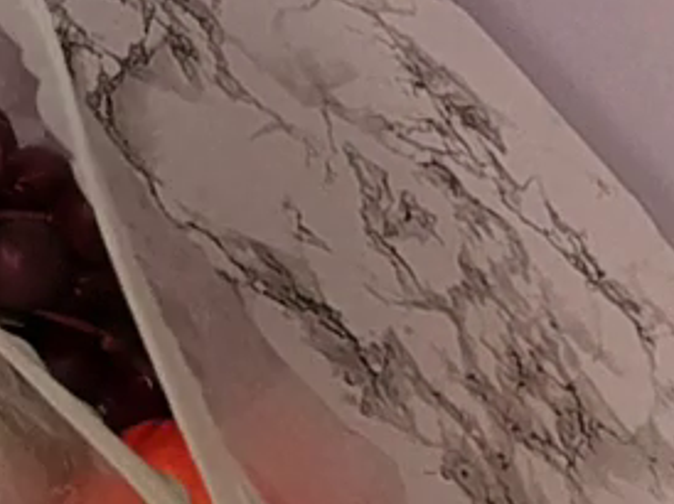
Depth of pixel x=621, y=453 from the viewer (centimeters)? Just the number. 39.9
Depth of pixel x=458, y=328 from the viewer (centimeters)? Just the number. 41.4
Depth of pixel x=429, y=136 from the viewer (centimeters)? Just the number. 48.5
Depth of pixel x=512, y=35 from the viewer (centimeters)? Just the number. 56.8
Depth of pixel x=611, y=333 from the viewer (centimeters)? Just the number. 44.1
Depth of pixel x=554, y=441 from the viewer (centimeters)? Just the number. 39.2
